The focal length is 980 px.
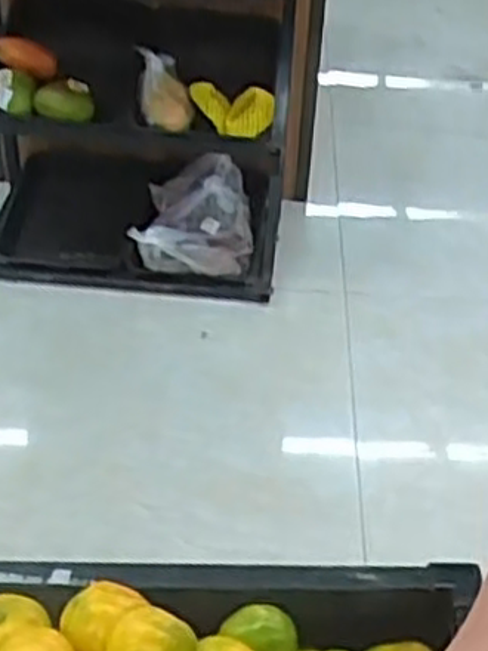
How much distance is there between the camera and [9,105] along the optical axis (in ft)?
6.089

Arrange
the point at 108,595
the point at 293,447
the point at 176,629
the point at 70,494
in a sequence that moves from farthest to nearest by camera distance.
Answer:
the point at 293,447, the point at 70,494, the point at 108,595, the point at 176,629

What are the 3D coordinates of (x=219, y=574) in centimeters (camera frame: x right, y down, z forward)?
(-1.6, 16.5, 65.1)

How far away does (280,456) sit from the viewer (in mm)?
1738

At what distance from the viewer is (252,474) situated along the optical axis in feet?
5.590

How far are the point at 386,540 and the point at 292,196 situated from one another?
0.866 meters

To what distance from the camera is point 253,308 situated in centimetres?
200.6

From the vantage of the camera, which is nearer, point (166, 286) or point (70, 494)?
point (70, 494)

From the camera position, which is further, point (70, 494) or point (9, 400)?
point (9, 400)

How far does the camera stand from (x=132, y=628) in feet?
1.776

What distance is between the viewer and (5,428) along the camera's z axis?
186.8 centimetres

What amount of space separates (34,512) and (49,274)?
0.544m

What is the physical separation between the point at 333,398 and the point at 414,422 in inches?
7.29

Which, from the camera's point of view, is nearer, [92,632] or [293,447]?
[92,632]

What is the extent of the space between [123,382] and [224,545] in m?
0.425

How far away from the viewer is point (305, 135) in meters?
2.056

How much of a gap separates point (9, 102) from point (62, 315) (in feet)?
1.355

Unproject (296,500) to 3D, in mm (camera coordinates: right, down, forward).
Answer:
(91, 301, 1676)

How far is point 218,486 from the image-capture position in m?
1.680

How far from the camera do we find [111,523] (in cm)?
160.4

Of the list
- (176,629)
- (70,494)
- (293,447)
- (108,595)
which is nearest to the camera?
(176,629)

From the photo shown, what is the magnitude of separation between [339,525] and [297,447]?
8.00 inches

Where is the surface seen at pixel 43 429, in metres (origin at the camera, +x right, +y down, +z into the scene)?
(-0.374, 0.196, 1.873)
